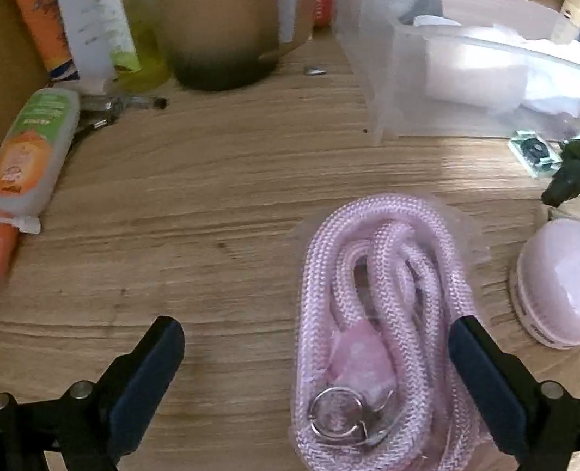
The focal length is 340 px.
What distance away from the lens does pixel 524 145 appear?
0.586 feet

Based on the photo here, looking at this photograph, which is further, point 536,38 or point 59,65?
point 536,38

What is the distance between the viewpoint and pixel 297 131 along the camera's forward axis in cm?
20.0

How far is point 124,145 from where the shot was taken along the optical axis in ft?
0.663

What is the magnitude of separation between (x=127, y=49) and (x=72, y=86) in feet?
0.210

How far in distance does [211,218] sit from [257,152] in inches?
2.01

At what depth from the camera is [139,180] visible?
18.4 centimetres

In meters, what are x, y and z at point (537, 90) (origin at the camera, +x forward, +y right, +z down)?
(0.155, 0.156, -0.092)

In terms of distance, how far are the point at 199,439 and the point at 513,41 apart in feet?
0.911

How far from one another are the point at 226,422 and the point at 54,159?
0.627 feet

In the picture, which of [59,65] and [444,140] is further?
[59,65]

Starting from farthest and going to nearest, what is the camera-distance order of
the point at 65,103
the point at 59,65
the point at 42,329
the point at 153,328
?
the point at 59,65 > the point at 65,103 > the point at 42,329 > the point at 153,328

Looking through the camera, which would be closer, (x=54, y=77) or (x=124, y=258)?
(x=124, y=258)

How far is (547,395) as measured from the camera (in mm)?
57

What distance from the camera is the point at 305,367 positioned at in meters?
0.104

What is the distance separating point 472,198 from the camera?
0.169 m

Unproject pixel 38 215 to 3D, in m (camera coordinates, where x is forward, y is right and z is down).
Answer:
(0.170, -0.162, -0.011)

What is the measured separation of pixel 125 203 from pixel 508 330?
0.691ft

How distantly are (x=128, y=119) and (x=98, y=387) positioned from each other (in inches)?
8.10

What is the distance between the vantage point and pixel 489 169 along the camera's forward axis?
181mm

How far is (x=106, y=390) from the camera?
0.068 m

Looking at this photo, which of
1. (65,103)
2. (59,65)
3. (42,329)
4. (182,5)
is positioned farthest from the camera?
(59,65)

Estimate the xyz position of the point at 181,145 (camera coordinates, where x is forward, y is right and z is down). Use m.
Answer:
(0.199, -0.069, -0.056)
